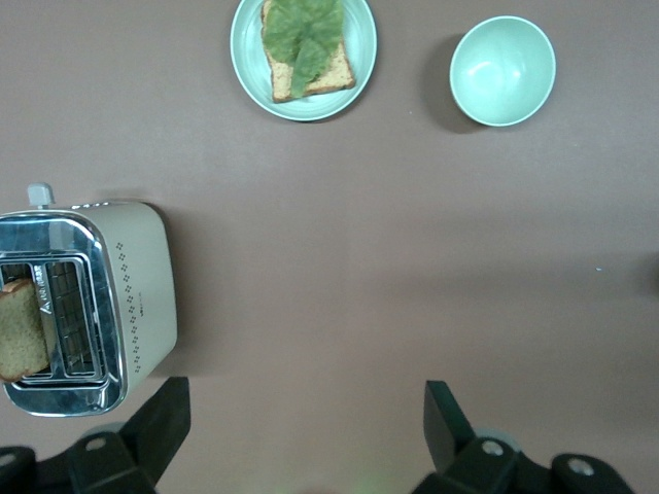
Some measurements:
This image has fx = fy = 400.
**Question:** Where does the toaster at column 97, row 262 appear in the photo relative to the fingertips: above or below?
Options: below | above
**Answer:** above

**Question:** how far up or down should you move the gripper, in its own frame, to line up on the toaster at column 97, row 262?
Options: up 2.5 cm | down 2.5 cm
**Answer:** up 2.5 cm

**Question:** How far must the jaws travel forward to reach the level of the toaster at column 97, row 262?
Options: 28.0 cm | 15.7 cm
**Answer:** 28.0 cm

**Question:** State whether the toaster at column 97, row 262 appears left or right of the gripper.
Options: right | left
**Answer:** left

